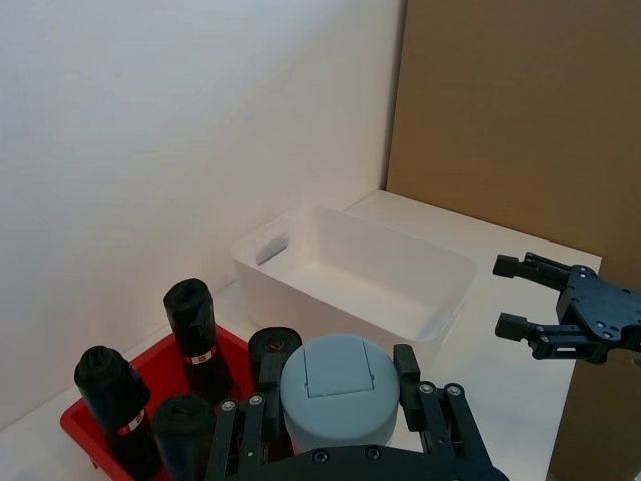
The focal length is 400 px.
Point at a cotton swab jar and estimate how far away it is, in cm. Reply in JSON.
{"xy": [336, 392], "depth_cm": 16.6}
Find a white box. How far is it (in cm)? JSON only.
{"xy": [356, 272], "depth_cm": 66.2}
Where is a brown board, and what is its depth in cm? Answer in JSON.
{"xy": [521, 131], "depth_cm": 74.4}
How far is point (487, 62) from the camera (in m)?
0.733
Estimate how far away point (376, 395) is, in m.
0.164
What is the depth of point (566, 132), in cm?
70.1
